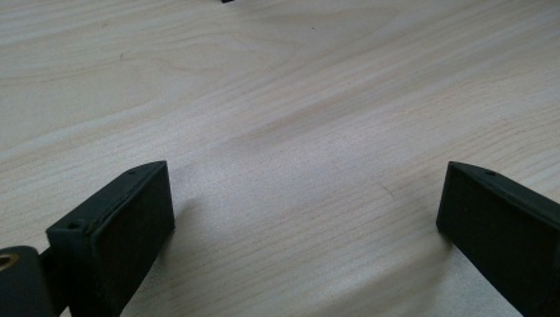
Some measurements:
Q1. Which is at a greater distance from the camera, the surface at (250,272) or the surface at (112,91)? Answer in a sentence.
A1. The more distant is the surface at (112,91).

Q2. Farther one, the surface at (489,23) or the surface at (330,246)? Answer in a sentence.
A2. The surface at (489,23), it's more distant.

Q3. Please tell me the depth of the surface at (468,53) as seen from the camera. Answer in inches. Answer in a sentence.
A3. That's 8 inches.

